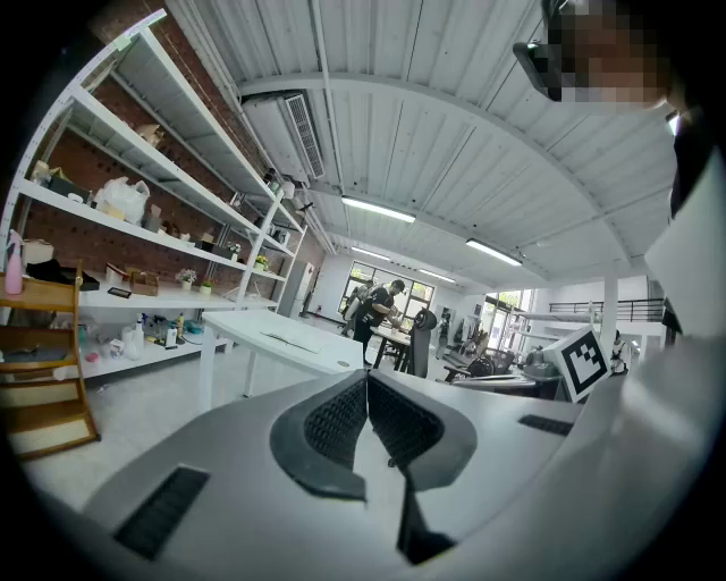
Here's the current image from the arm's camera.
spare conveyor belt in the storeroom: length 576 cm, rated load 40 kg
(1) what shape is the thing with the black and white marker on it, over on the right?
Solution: It's shaped like a cube.
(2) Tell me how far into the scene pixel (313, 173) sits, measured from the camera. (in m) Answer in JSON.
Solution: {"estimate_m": 2.20}
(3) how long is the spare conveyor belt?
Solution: 576 cm
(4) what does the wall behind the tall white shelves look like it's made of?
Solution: It looks like it's made of red-brown brick.
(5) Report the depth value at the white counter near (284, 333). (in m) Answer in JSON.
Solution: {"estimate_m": 0.86}
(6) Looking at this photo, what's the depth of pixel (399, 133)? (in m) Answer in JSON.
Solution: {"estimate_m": 1.51}
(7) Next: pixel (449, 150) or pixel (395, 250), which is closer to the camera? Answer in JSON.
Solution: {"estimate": "pixel (449, 150)"}
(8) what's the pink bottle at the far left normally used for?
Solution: spraying liquid
